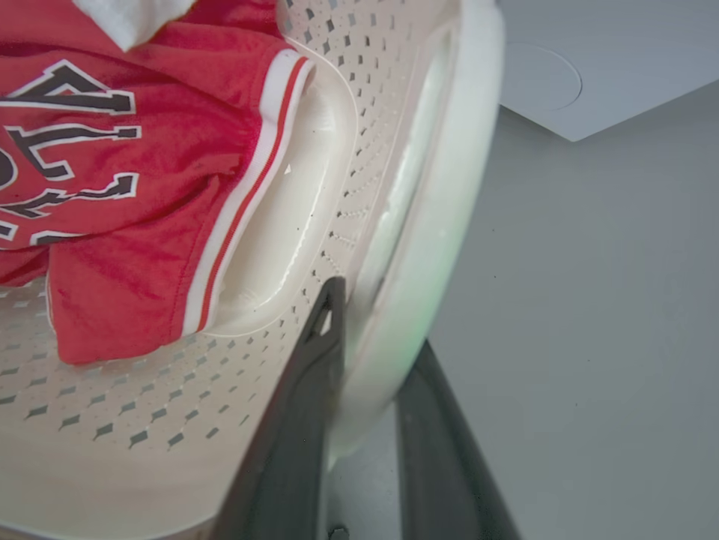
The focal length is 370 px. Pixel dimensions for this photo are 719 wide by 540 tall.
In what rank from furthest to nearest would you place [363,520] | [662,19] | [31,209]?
[363,520] → [662,19] → [31,209]

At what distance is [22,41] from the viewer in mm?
157

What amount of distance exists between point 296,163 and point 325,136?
23mm

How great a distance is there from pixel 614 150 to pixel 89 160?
1.767 feet

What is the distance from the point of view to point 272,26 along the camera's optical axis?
0.669 feet

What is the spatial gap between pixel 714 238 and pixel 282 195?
0.546m

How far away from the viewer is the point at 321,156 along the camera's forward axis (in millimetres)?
221

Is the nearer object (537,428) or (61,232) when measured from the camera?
(61,232)

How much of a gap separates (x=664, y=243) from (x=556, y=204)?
0.473 feet

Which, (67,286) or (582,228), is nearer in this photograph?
(67,286)

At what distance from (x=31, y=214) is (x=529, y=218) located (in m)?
0.462

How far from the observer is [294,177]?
0.727 ft

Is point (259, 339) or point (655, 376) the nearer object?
point (259, 339)

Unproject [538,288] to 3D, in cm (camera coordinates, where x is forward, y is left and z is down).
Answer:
(45.2, -21.8, 2.2)

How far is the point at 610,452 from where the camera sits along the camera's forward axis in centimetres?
45.8

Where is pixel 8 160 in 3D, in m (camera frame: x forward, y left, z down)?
(0.161, 0.160, -0.050)

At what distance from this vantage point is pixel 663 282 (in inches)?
17.92

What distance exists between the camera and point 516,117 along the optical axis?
453 millimetres

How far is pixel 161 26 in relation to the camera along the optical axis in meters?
0.167

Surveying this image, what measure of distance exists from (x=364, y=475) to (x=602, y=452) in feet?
0.977

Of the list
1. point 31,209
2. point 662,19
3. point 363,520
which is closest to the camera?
point 31,209

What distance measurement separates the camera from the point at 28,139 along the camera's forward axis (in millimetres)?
160

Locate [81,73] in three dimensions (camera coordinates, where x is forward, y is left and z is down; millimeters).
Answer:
(161, 126, -89)
